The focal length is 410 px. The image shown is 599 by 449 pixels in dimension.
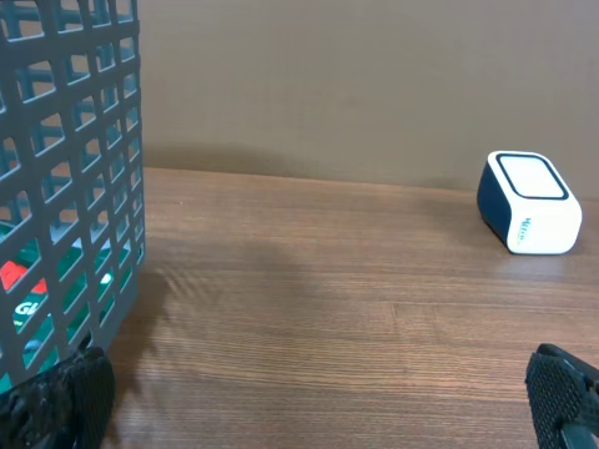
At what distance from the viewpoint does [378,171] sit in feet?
2.064

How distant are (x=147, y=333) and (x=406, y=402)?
213mm

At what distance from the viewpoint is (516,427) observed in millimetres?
273

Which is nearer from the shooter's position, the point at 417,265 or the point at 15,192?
the point at 15,192

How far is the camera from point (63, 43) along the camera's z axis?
0.614ft

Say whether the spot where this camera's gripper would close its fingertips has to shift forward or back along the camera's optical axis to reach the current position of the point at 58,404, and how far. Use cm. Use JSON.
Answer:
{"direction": "back", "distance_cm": 1.8}

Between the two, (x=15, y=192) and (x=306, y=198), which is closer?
(x=15, y=192)

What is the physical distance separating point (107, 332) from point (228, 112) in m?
0.383

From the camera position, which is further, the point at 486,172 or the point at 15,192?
the point at 486,172

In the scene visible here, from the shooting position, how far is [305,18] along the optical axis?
52.8 centimetres

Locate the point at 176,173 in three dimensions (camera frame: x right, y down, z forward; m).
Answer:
(-0.187, -0.077, 0.629)

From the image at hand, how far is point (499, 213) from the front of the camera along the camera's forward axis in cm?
48.3

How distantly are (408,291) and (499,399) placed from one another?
0.133 metres

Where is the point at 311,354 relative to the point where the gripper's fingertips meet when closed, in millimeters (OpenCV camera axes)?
(5, 71, 232)

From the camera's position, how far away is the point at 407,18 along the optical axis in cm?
51.6

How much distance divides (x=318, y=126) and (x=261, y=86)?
99 millimetres

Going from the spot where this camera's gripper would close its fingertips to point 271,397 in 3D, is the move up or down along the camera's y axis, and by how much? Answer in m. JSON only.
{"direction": "down", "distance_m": 0.090}

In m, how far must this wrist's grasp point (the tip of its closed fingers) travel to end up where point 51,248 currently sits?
0.167

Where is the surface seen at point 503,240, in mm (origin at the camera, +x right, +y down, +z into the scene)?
(252, 19, 484)

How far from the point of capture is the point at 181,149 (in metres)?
0.637

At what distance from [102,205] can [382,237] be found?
322mm

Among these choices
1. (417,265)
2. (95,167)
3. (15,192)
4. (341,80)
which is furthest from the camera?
(341,80)

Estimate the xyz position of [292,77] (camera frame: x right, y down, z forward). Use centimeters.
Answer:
(-0.9, -20.5, 56.9)

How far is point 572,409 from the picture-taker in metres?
0.074

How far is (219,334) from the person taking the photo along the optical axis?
343 millimetres

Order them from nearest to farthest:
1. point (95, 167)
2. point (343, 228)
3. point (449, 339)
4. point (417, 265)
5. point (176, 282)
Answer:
point (95, 167) → point (449, 339) → point (176, 282) → point (417, 265) → point (343, 228)

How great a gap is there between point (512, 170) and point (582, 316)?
0.194 meters
